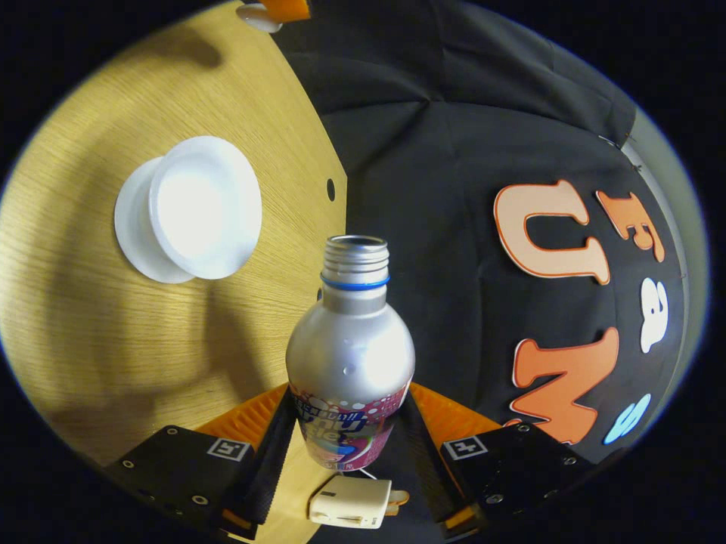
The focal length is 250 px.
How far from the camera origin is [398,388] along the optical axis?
9.3 cm

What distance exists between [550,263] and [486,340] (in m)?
0.230

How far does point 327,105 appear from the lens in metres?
0.497

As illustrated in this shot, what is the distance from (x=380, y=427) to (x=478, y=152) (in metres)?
0.671

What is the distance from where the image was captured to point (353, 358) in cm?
8.4

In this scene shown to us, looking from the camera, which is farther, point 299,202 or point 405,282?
point 405,282

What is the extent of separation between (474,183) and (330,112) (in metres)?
0.418

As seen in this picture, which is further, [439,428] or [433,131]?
[433,131]

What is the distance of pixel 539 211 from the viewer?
1.439ft

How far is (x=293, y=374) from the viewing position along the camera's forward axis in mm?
92

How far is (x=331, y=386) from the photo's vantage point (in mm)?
82

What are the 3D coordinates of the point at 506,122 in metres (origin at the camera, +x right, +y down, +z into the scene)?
(0.450, -0.518, 0.505)

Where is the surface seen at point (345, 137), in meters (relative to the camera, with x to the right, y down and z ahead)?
(-0.038, -0.392, 0.532)

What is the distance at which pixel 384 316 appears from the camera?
0.315ft

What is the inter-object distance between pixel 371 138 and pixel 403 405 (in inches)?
24.64

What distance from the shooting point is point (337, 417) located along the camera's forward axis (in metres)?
0.086

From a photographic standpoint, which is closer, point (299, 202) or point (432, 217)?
point (299, 202)
